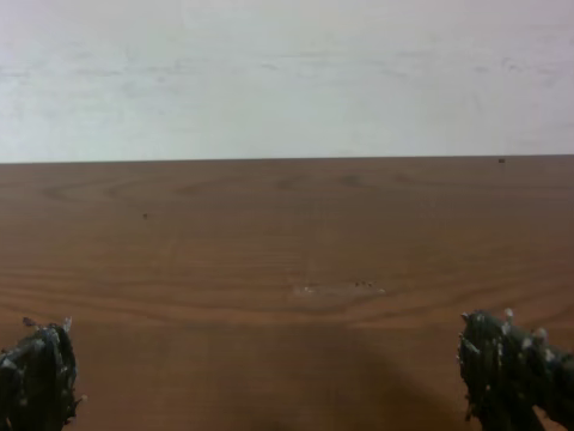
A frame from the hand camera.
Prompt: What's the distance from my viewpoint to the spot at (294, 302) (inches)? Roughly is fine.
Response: 14 inches.

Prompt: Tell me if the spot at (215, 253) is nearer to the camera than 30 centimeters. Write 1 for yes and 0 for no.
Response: 0

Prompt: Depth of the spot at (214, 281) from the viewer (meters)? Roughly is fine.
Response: 0.37 meters.

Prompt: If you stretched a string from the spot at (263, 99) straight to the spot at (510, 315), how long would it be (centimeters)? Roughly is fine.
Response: 40 centimeters.

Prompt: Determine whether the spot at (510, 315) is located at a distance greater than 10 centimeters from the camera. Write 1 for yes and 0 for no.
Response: 1

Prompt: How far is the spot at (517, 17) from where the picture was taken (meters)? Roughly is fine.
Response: 0.52 meters.

